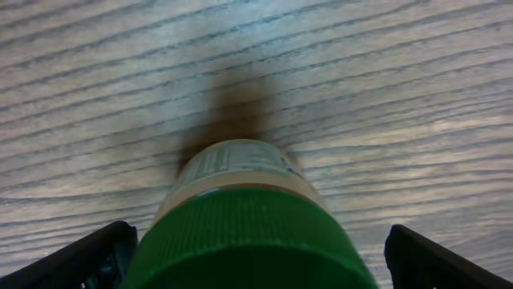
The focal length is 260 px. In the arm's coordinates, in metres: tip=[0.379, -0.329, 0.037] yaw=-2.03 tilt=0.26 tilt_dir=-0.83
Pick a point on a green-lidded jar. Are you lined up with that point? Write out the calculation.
Green-lidded jar: at (244, 233)
Where the gripper would land: (247, 193)
Gap right in the picture ~ -0.005 m
Gap up in the picture ~ 0.024 m (measured in the arm's xy plane; from this camera angle, the point appears below the landing spot)
Picture right, in the arm's axes = (cos(yaw), sin(yaw)) = (cos(-2.03), sin(-2.03)) = (-0.443, -0.896)
Picture up, in the arm's axes = (-sin(yaw), cos(yaw)) = (0.896, -0.443)
Move = gap right * picture right + gap up * picture up = -0.005 * (-0.443, -0.896) + 0.024 * (0.896, -0.443) = (0.024, -0.006) m
Goal = tip + move = (0.379, -0.329) + (0.024, -0.006) = (0.403, -0.335) m
Distance to move = sqrt(0.024**2 + (-0.006)**2) = 0.025 m
Lined up (within 0.02 m)? 0.025 >= 0.02, so no
